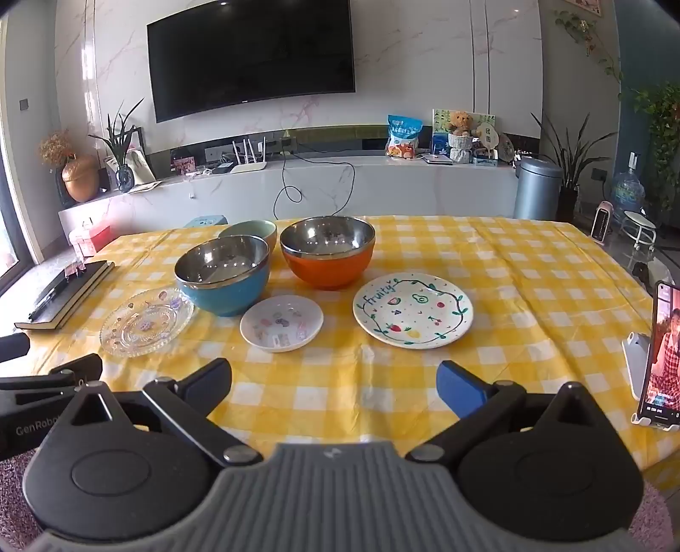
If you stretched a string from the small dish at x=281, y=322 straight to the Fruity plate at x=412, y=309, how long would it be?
6.0 in

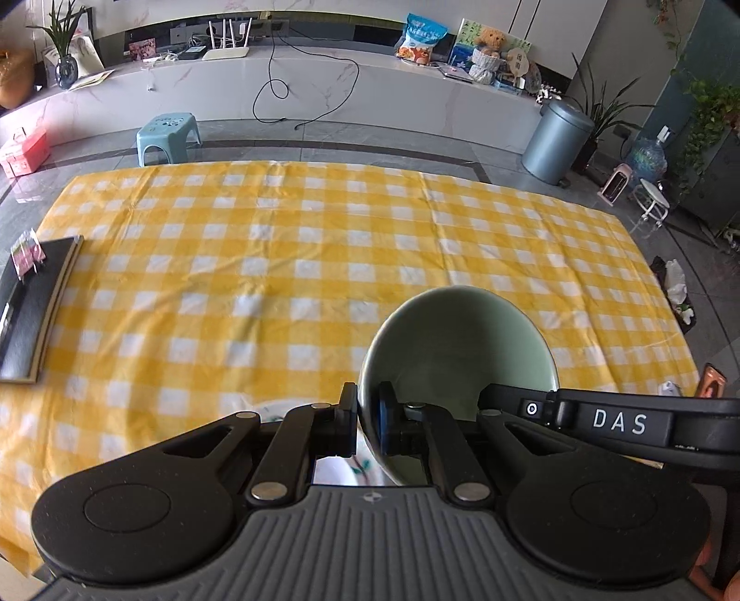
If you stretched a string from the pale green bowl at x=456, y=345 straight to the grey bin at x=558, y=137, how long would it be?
60.7 in

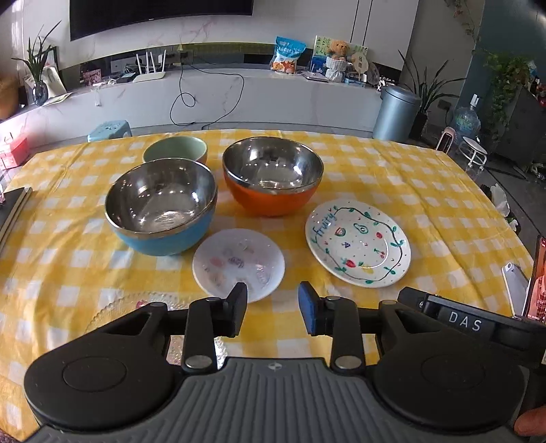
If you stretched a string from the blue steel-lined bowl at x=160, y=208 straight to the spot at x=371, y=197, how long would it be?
12.1 in

